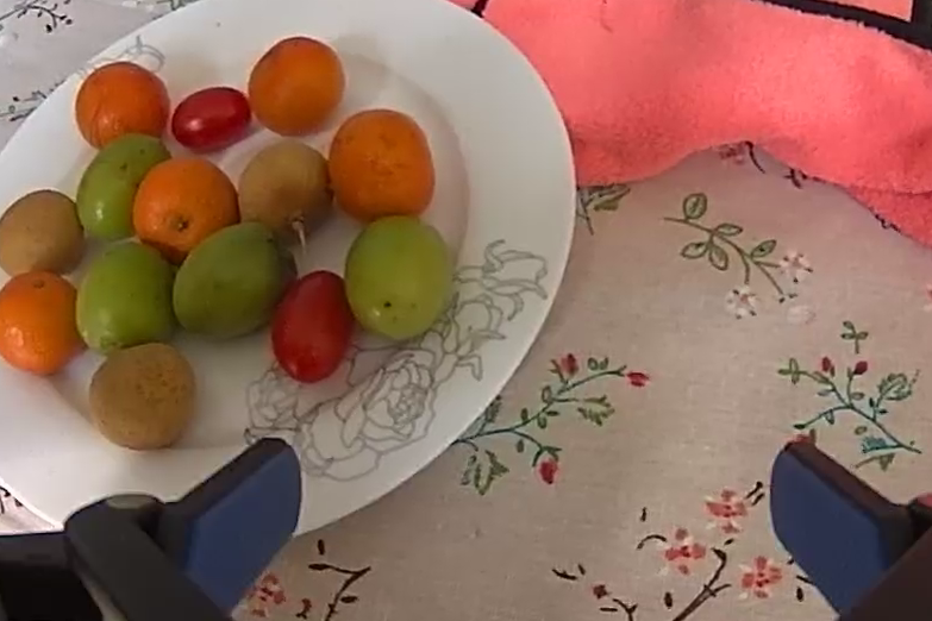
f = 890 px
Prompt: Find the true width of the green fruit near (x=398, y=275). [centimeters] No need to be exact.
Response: Best guess: 3cm.

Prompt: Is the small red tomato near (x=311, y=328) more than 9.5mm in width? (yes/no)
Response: Yes.

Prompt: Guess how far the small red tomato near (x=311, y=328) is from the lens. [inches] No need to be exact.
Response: Somewhere near 9in.

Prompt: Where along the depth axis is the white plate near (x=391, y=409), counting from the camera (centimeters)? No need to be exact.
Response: About 22cm.

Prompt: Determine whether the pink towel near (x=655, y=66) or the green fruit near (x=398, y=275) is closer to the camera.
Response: That would be the green fruit.

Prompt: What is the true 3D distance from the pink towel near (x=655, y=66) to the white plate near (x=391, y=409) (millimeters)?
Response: Looks like 125mm.

